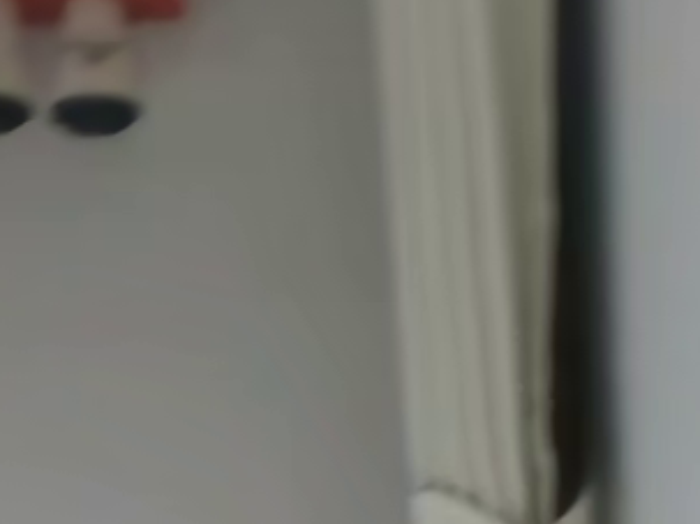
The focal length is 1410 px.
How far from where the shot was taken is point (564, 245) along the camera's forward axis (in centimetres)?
131.3

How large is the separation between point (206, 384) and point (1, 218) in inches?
11.50

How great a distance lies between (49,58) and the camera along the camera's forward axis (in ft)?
5.16

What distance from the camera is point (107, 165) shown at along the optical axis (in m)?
1.55

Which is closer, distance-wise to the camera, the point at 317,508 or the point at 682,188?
the point at 682,188

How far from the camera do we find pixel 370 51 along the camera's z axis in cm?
158.5

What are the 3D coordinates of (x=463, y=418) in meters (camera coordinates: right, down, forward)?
(0.103, 0.143, 1.289)

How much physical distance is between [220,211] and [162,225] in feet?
0.21

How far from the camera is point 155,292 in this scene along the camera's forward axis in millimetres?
1530

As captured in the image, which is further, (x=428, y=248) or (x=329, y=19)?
(x=329, y=19)

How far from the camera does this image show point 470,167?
1.27 meters

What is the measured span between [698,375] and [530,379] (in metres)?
0.23

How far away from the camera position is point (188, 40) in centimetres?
158.2

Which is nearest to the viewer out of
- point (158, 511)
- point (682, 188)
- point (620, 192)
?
point (682, 188)

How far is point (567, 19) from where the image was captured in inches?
52.11

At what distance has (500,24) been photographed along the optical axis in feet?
4.16

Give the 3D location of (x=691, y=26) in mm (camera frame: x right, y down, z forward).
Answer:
(238, -163, 1029)

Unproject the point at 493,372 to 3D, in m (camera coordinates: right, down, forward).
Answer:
(0.127, 0.098, 1.256)

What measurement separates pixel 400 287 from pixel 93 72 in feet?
1.43

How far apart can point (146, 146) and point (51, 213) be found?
12.7 centimetres

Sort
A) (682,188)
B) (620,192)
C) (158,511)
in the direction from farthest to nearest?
(158,511) → (620,192) → (682,188)

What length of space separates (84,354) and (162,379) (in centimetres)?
9.0
